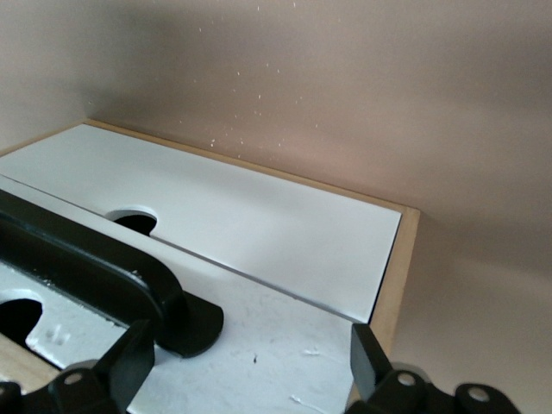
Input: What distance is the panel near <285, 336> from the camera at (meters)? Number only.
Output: 0.158
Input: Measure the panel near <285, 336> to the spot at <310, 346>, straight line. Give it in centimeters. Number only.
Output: 1.3
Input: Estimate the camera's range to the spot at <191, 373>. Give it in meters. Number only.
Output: 0.145
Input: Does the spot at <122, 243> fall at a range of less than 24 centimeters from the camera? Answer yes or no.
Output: Yes.
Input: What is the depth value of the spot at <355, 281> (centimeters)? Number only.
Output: 18.4
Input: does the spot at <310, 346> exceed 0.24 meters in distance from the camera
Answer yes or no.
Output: No.
